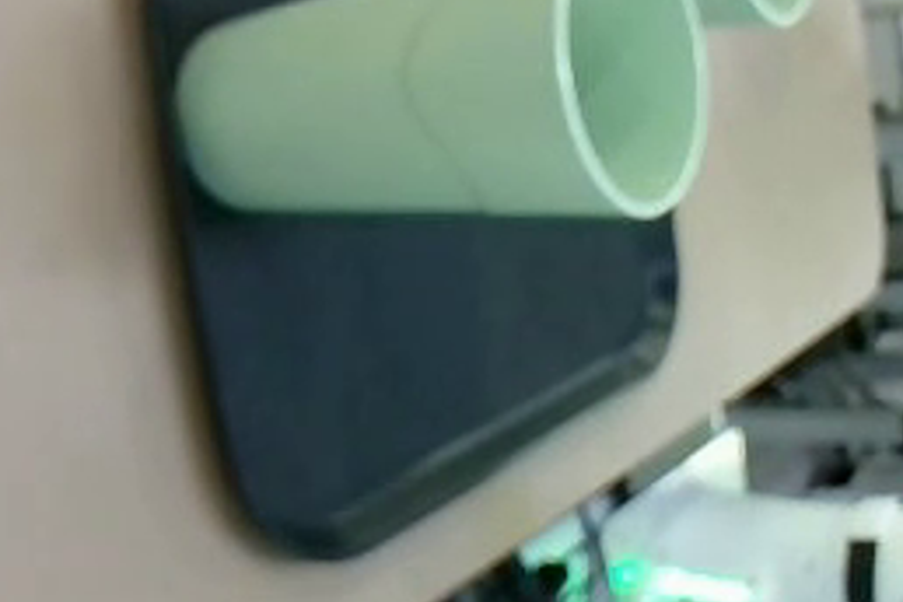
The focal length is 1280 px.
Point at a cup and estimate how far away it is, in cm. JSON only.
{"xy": [523, 75], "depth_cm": 32.5}
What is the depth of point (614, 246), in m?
0.65
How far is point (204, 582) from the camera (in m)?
0.42
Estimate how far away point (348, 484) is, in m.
0.48
